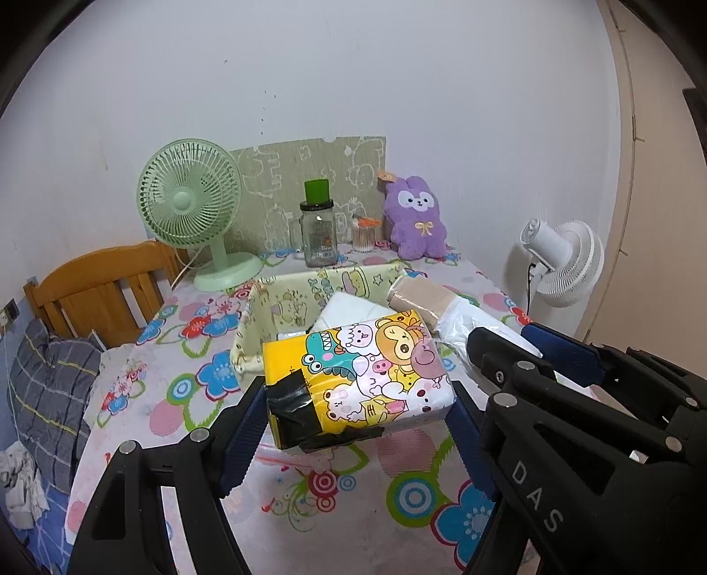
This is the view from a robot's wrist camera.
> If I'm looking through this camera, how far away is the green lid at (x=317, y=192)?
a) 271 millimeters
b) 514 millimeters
b) 514 millimeters
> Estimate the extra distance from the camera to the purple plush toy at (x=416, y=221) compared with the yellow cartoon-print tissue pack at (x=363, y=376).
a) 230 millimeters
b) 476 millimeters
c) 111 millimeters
b) 476 millimeters
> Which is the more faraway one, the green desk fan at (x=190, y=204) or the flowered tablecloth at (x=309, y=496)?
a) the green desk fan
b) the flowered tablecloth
a) the green desk fan
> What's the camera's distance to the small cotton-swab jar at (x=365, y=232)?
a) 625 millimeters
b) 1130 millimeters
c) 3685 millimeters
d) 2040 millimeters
a) 625 millimeters
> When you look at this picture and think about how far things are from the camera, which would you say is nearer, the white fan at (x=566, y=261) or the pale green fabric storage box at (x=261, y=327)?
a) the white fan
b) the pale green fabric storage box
b) the pale green fabric storage box
